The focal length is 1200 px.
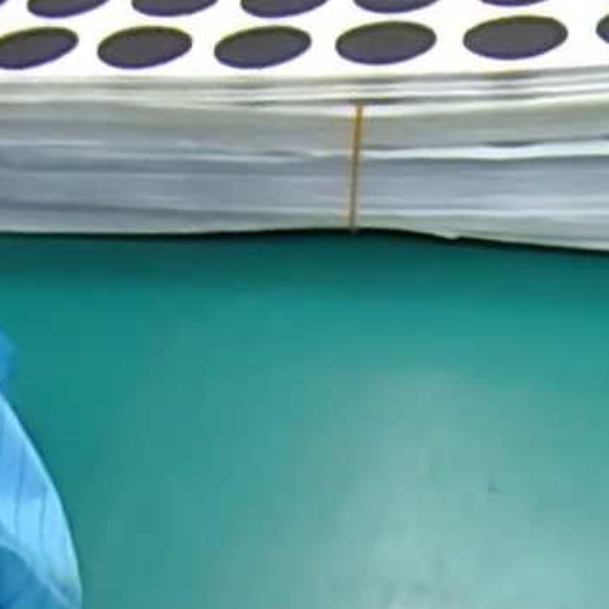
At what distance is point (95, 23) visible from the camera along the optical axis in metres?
0.39

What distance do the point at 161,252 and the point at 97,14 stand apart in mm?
84

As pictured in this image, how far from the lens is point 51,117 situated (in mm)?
364

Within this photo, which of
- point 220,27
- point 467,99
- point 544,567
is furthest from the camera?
point 220,27

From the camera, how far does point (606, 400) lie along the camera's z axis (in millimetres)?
302

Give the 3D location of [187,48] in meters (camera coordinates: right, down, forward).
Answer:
(-0.036, -0.079, 0.366)

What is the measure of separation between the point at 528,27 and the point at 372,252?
0.08 meters

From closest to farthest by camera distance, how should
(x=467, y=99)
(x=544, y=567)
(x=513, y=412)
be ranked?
1. (x=544, y=567)
2. (x=513, y=412)
3. (x=467, y=99)

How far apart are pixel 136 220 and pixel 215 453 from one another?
0.341 feet

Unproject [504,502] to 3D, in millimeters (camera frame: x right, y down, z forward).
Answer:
(46, 45, 278)

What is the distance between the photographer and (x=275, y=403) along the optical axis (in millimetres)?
316

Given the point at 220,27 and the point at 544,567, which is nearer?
the point at 544,567

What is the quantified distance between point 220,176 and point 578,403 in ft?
0.42

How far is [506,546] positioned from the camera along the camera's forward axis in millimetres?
270

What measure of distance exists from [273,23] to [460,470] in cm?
16.3

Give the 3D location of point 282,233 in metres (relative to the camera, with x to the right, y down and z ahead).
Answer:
(-0.007, -0.022, 0.370)

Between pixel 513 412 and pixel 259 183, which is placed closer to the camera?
pixel 513 412

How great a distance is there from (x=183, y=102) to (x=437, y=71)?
0.249ft

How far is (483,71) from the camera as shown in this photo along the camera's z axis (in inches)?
13.31

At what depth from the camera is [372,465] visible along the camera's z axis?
295 mm

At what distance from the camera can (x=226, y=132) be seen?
1.165 ft

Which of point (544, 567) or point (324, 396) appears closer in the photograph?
point (544, 567)

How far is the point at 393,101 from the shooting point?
34.2 centimetres
